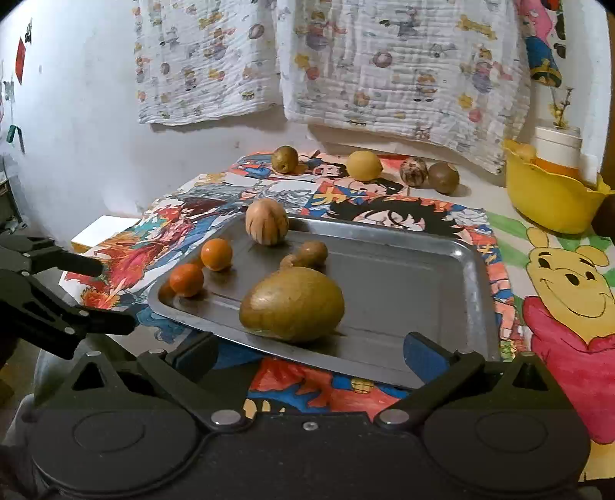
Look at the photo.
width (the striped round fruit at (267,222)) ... 49 mm
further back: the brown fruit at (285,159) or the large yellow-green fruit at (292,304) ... the brown fruit
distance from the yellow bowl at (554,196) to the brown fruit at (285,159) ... 456 mm
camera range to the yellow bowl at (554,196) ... 283 mm
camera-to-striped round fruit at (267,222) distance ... 307 mm
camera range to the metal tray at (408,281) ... 267 mm
